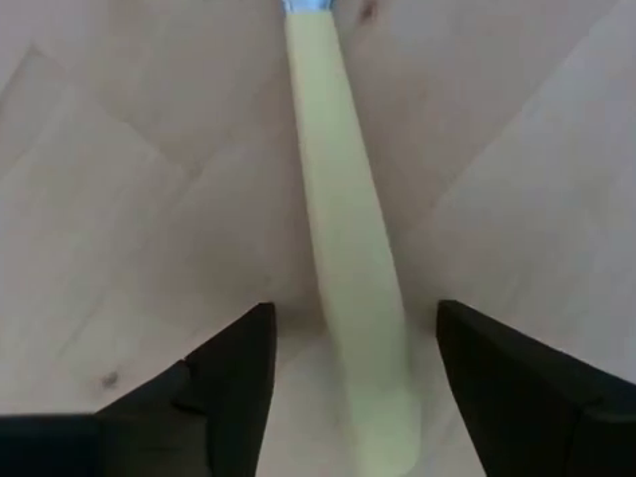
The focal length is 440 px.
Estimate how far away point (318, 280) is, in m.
0.092
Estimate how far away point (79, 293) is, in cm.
9.3
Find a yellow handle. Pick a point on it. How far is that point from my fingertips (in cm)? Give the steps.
Where the fingertips would meet: at (353, 316), depth ≈ 11.0 cm
Yellow handle: at (358, 286), depth ≈ 9.1 cm
Ahead = object depth - fingertip depth = 9.1 - 11.0 = -1.9 cm
Right of the fingertips ≈ -0.1 cm
Down from the fingertips ≈ -0.9 cm
Straight-line distance = √(ahead² + right² + down²) = √((-1.9)² + (-0.1)² + (-0.9)²) = 2.1 cm
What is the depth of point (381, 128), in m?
0.084
